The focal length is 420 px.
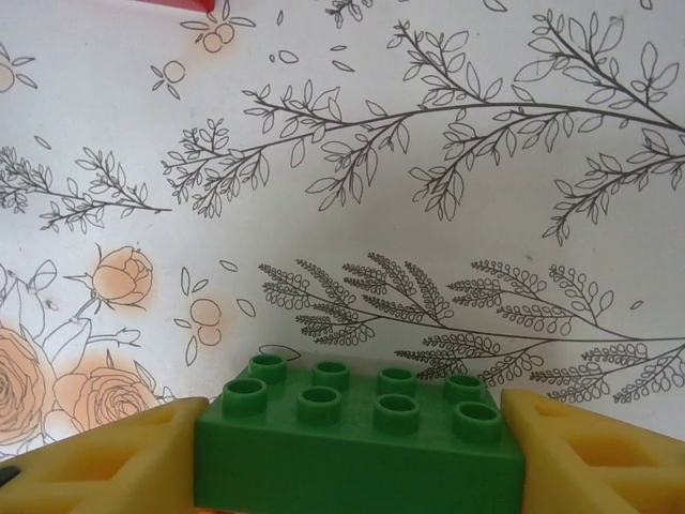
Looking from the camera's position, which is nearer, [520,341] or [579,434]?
[579,434]

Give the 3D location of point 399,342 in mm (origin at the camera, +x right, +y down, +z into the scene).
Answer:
(14, 22, 108)

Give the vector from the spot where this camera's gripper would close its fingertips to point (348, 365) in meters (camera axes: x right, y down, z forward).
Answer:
(-0.001, -0.009, 0.008)

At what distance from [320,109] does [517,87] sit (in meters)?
0.05

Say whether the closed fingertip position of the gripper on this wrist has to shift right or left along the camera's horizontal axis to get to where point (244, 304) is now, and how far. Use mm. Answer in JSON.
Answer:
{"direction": "left", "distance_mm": 28}

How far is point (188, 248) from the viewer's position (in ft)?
0.37

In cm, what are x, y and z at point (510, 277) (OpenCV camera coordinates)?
(4.0, 0.5, 10.2)

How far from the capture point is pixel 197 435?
0.258 feet

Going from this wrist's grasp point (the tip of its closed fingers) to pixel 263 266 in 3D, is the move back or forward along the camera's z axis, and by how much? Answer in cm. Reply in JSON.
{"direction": "forward", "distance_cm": 1.7}

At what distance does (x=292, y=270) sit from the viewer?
0.360ft

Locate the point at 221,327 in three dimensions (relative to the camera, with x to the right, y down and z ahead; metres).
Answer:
(-0.034, 0.019, 0.114)

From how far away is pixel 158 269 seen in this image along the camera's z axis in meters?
0.12

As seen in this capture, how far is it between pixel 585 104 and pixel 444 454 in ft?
0.27

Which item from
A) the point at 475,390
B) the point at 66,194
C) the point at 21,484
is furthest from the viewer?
the point at 66,194

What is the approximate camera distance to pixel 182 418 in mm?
80

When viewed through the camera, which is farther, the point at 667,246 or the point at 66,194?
the point at 66,194

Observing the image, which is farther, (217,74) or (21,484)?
(217,74)

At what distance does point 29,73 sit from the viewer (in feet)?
0.38

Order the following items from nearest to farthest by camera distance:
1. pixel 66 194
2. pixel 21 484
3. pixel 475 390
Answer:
pixel 21 484, pixel 475 390, pixel 66 194

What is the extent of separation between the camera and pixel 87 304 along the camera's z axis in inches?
4.70

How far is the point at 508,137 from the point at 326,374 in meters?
0.07

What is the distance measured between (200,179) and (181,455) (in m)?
0.07

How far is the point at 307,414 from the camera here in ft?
0.26

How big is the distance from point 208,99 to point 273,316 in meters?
0.06

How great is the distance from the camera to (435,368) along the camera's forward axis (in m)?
0.11

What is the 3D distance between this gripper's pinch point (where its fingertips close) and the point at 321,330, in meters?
0.03

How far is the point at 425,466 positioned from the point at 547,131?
78mm
